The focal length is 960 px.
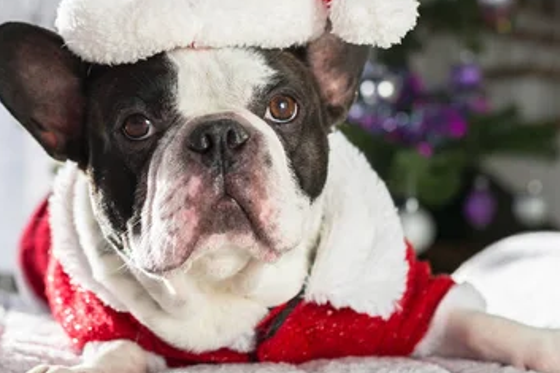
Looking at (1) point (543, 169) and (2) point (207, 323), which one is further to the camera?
(1) point (543, 169)

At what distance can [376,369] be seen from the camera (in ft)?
2.97

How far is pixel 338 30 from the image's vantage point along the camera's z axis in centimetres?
101

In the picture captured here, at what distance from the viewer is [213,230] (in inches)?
36.5

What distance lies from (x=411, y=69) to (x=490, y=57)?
3.56 feet

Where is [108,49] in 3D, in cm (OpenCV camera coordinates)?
(-18, -14, 99)

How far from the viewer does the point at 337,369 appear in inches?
35.9

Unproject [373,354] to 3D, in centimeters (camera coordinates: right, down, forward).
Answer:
(10, 18, 106)

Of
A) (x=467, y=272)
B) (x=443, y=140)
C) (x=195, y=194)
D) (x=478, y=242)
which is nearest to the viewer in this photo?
(x=195, y=194)

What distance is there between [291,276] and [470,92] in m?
1.48

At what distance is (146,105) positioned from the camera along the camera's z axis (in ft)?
3.26

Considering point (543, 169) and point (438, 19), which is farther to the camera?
point (543, 169)

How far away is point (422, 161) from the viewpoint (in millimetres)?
2054

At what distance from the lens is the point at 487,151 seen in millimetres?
2341

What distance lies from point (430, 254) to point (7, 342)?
1515 millimetres

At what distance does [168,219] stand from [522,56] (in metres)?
2.96

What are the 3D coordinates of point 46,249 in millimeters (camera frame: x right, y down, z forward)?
(-342, 93, 1397)

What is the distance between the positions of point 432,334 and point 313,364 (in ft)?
0.56

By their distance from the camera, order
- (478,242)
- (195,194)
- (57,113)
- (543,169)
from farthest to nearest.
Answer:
(543,169) > (478,242) > (57,113) > (195,194)

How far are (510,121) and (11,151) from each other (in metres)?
1.55

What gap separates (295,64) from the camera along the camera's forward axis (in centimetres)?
108

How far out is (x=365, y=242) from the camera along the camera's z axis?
1045 mm
